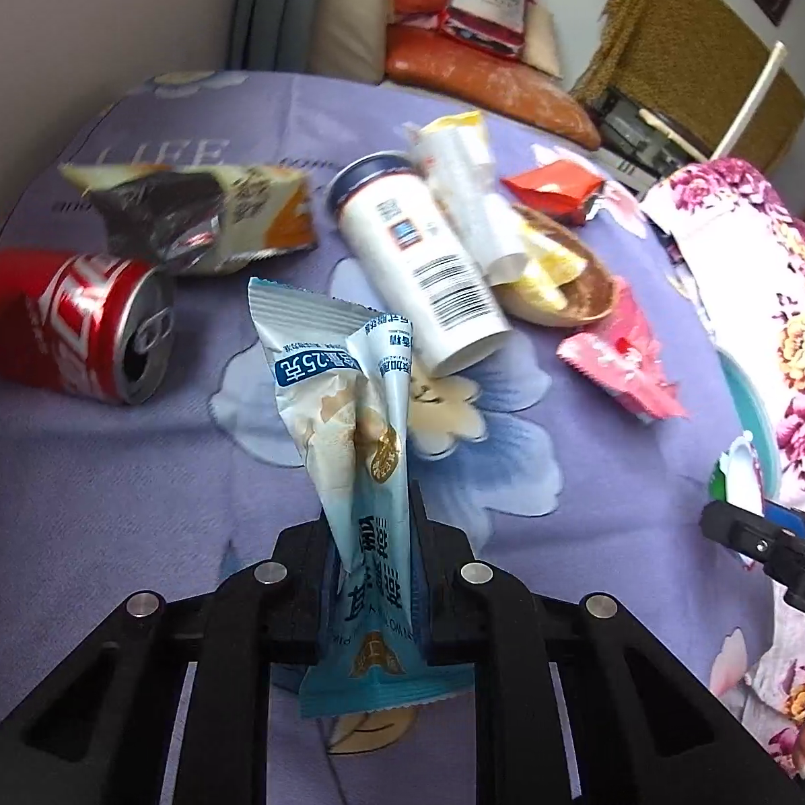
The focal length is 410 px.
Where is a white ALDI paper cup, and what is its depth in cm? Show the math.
Pixel: (386, 211)
Endpoints: (376, 286), (456, 237)
Apparent size = sqrt((456 - 376)**2 + (286 - 237)**2) = 94 px
Actual size ~ 4.4 cm
Distance from the camera = focal length * actual size / apparent size = 410 * 4.4 / 94 = 19.2 cm
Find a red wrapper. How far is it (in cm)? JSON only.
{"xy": [628, 375], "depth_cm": 17.8}
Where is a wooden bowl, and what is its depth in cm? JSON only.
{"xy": [591, 293], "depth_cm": 22.8}
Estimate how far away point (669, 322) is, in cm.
28.7
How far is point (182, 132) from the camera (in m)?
0.25
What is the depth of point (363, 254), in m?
0.20
